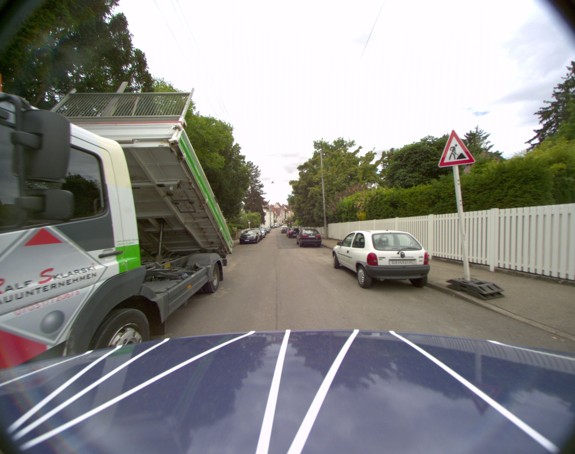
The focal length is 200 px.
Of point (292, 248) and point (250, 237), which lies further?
point (250, 237)

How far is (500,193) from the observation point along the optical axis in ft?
18.4

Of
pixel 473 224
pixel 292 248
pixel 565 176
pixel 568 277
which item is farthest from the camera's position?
pixel 565 176

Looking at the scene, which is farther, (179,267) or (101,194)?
(179,267)

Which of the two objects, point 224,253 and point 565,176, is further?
point 565,176

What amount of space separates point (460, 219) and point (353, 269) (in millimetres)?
3957

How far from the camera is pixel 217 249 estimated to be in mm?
5948

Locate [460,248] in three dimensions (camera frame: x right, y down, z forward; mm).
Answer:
(5348, 608, 6270)

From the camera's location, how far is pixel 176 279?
12.8ft

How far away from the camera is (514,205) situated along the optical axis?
5.32m

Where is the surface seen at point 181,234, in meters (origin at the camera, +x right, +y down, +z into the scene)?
(-2.51, 0.12, 4.75)

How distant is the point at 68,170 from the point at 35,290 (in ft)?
4.42

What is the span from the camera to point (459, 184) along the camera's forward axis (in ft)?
24.7

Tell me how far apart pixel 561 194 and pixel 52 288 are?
38.9 metres

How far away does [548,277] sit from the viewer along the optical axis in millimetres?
4284

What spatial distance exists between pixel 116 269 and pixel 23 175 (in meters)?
1.18

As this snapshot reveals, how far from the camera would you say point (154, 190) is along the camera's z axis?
3677mm

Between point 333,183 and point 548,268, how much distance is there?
56.7 feet

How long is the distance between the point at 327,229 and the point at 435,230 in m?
15.1

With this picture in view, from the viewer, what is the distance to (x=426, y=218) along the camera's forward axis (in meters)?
8.35

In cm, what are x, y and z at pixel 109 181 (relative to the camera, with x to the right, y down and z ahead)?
(-180, -48, 204)

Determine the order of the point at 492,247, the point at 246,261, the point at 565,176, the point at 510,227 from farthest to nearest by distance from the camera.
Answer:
the point at 565,176 → the point at 246,261 → the point at 492,247 → the point at 510,227

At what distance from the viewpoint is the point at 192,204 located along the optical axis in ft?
13.7
